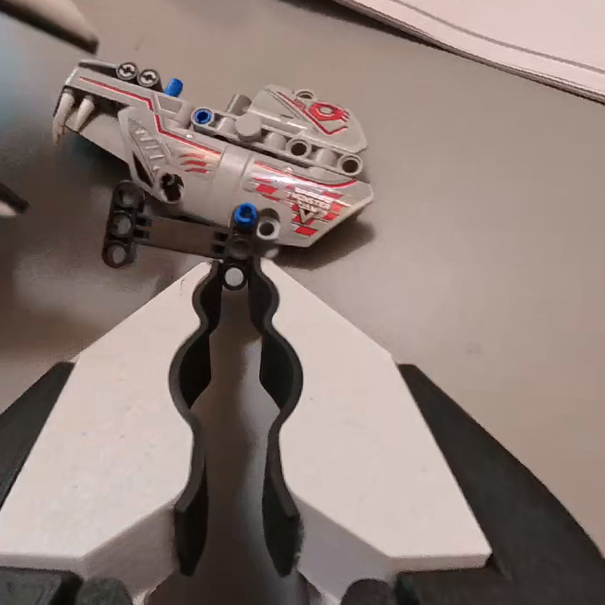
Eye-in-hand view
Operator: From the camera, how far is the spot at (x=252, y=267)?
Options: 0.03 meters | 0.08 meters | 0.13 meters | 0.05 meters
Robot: 0.13 meters
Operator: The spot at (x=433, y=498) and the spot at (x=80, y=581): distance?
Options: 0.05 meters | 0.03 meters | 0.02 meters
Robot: 0.05 meters
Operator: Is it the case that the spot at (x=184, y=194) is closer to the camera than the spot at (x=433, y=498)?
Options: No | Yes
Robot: No
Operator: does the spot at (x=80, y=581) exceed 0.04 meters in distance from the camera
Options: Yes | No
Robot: Yes
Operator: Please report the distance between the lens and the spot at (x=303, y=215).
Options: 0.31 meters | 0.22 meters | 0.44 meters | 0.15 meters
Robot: 0.15 meters
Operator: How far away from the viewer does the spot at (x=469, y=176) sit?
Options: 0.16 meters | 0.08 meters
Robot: 0.16 meters
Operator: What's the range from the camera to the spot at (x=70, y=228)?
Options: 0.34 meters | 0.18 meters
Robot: 0.18 meters
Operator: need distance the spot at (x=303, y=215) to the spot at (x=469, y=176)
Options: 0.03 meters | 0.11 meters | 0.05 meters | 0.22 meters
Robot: 0.05 meters
